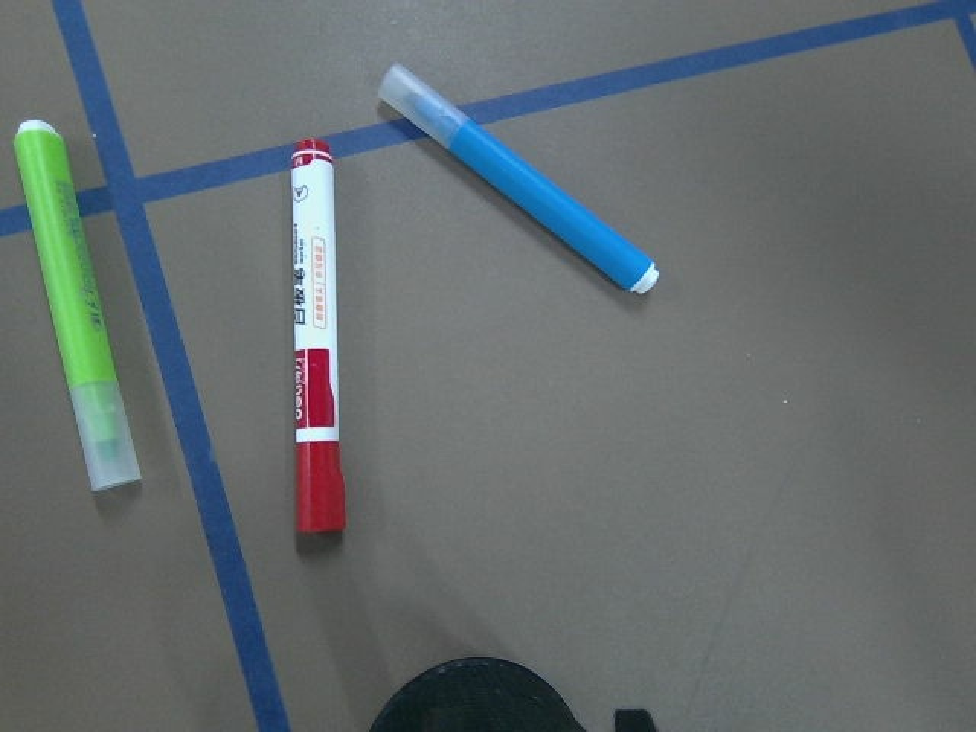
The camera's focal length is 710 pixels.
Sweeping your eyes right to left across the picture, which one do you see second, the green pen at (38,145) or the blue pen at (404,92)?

the green pen

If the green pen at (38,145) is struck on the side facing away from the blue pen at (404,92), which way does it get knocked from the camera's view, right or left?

right

